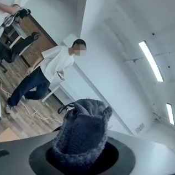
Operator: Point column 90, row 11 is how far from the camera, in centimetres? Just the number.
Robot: 140
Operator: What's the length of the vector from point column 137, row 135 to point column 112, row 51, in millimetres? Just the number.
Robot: 4395
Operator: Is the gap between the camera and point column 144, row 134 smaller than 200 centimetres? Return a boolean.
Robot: False
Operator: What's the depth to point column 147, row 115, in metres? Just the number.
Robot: 3.68
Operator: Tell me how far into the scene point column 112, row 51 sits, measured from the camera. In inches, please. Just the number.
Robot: 117
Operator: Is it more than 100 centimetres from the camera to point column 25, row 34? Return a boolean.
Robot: True
